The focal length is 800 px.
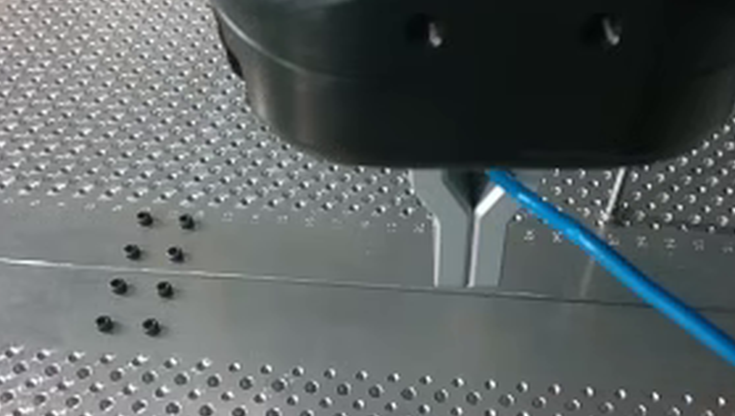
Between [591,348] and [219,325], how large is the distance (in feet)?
0.788

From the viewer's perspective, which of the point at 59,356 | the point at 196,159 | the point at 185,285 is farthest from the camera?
the point at 196,159

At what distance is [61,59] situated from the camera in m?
0.712

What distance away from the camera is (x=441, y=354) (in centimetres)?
50.5

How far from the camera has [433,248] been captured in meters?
0.562

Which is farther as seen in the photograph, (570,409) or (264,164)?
(264,164)

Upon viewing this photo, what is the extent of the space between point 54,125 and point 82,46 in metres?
0.102

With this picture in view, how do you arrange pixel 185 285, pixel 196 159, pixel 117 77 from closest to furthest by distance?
pixel 185 285 < pixel 196 159 < pixel 117 77

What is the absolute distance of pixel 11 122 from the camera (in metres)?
0.657

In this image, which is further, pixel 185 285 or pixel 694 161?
pixel 694 161

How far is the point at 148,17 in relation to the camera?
0.750 m

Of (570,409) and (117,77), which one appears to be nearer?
(570,409)

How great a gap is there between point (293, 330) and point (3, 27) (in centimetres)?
42.9

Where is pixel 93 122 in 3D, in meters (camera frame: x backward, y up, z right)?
(-0.656, 0.068, -0.218)

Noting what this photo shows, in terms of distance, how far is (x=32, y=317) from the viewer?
531mm

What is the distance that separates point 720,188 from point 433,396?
0.933ft

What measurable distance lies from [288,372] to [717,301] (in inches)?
11.39

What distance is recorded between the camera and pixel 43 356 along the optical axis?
1.683 ft

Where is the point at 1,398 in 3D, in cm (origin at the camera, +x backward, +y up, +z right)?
(-49.2, -11.5, -21.9)

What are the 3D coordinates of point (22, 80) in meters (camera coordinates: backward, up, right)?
(-0.692, 0.107, -0.288)

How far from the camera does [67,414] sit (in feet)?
1.586

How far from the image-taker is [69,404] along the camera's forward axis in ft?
1.611

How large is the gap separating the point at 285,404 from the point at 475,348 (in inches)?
4.87
